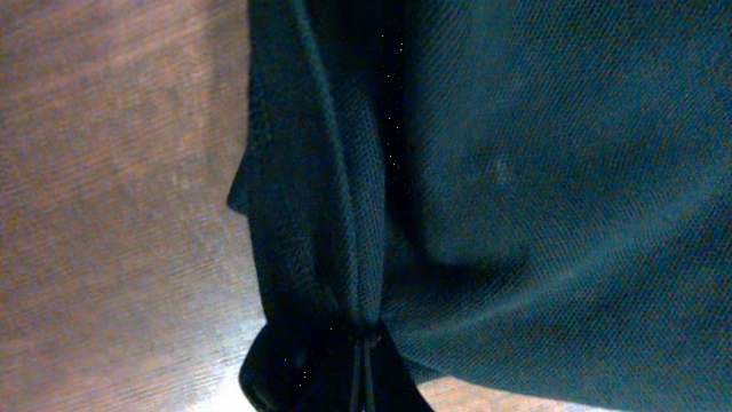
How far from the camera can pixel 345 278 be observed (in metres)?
0.091

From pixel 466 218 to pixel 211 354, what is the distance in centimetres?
8.1

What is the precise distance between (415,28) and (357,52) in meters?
0.014

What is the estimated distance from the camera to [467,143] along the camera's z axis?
8.9 centimetres

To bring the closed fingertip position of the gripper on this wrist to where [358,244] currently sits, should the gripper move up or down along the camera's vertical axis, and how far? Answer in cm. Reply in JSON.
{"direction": "up", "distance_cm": 2.5}

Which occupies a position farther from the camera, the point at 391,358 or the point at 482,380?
the point at 482,380

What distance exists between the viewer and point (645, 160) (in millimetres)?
88

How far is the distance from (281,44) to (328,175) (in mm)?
32

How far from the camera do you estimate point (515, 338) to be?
0.324 ft

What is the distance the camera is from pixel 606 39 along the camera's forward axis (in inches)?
3.22

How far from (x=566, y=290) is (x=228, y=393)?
9.9 cm

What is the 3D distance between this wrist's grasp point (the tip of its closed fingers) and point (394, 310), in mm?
11

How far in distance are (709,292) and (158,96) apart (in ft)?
0.483

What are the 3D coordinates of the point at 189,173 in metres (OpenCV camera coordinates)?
(-0.045, -0.008, 0.094)

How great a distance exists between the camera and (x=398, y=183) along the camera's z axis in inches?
3.63

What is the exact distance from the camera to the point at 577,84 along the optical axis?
0.280 feet

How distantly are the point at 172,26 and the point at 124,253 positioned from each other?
0.060 metres

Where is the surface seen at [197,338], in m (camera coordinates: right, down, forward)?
(-0.048, 0.037, 0.105)

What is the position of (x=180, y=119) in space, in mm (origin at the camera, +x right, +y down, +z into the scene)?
(-46, -21, 91)

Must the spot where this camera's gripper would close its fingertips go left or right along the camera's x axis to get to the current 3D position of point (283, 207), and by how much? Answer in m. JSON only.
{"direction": "left", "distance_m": 0.020}

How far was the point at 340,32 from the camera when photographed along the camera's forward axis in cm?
8.4

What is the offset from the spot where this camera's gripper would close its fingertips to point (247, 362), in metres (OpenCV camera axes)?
(-0.032, 0.009, 0.007)

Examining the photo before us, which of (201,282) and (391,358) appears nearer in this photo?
(391,358)

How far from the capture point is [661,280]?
95 mm

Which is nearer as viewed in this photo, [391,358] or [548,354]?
[391,358]
